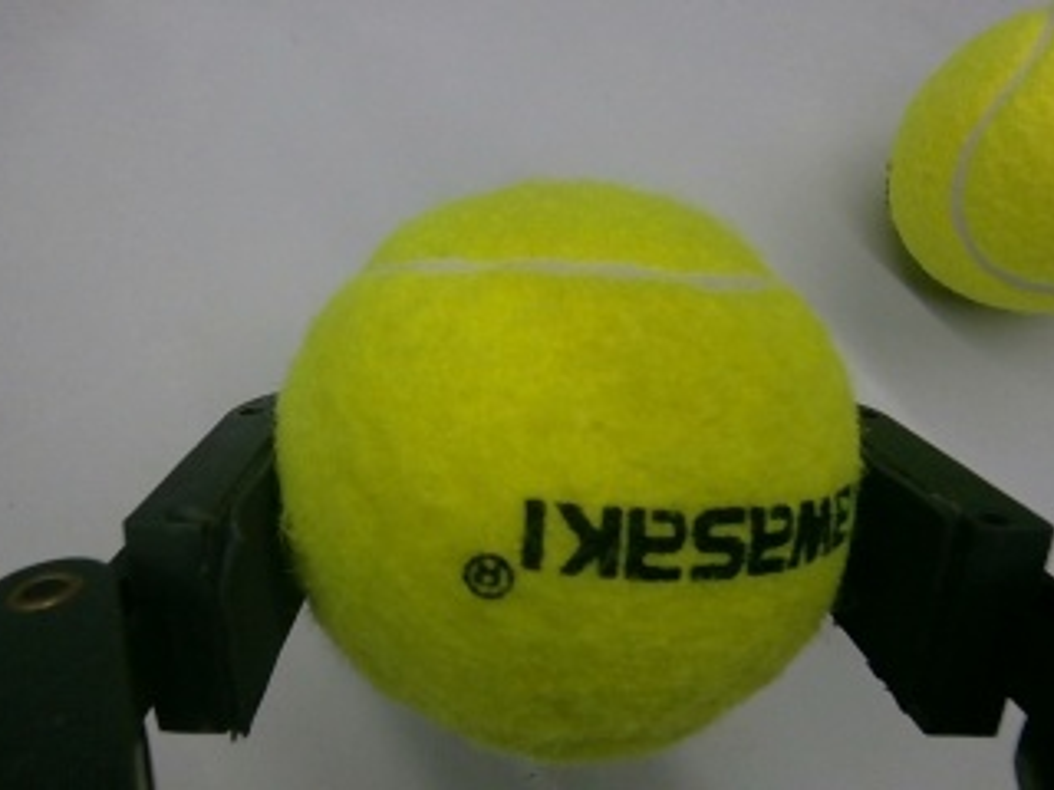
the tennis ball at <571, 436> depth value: 6.0 cm
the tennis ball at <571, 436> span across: 5.5 cm
